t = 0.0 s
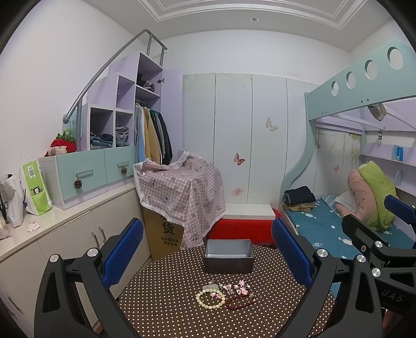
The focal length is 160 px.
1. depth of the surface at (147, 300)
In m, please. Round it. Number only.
0.3
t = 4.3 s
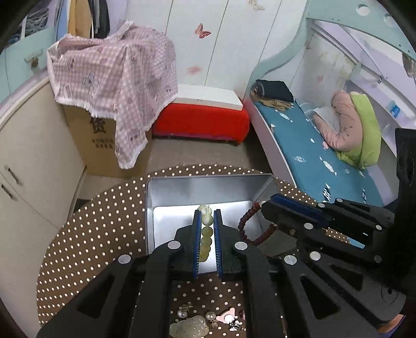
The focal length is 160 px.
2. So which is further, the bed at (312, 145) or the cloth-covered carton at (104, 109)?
bed
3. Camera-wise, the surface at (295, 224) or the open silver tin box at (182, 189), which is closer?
surface at (295, 224)
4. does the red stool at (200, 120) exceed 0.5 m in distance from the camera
yes
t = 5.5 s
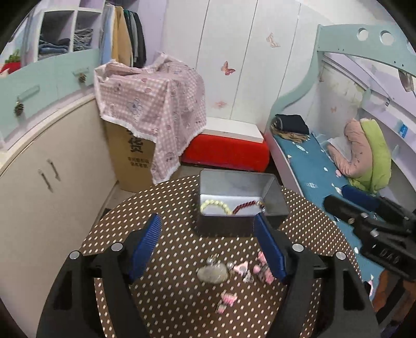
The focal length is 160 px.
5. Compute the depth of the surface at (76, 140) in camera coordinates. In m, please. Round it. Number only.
0.6
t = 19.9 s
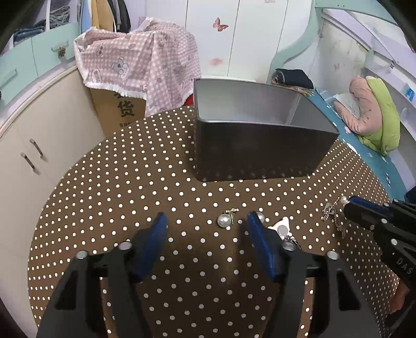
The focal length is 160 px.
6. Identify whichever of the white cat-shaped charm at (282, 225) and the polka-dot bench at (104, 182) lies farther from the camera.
polka-dot bench
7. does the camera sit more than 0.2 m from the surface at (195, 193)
no
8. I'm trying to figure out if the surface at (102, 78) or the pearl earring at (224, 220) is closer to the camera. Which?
pearl earring at (224, 220)
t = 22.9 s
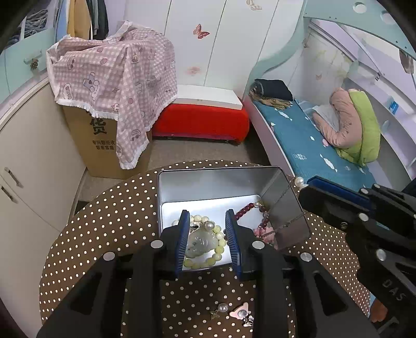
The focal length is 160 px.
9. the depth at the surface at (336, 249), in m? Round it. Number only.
0.2
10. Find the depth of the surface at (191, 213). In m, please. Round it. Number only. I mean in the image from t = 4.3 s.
0.2
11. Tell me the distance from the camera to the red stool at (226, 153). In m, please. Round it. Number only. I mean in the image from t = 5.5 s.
1.4
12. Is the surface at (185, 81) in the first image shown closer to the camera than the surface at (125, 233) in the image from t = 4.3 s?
no
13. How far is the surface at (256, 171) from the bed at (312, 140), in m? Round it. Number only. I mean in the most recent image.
1.1
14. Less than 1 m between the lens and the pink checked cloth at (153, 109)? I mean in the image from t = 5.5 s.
yes
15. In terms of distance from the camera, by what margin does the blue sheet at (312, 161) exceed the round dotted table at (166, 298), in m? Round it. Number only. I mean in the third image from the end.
0.9
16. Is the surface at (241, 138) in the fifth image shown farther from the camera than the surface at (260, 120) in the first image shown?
no
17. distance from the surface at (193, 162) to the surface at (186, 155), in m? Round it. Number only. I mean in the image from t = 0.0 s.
0.1
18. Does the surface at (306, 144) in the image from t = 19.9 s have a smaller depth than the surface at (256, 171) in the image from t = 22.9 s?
yes
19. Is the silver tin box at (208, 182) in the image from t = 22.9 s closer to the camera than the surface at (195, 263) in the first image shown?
yes
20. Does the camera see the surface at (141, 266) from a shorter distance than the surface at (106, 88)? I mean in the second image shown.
yes
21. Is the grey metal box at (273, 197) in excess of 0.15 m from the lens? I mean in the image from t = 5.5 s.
yes
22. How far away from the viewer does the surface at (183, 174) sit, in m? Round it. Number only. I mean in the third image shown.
1.4
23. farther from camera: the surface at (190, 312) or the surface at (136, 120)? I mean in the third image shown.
surface at (136, 120)
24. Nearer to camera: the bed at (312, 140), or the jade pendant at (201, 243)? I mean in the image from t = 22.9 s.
jade pendant
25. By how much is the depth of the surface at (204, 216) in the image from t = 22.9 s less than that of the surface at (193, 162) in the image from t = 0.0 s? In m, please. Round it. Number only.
1.4
